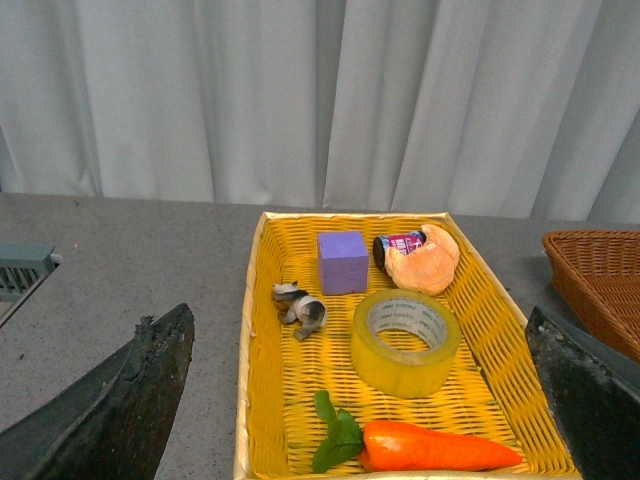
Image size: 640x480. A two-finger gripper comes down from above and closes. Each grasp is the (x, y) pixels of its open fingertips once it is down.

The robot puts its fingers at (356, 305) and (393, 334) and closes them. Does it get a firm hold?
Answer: Yes

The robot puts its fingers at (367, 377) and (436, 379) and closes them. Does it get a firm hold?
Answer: No

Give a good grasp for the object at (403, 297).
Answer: [[415, 340], [471, 347]]

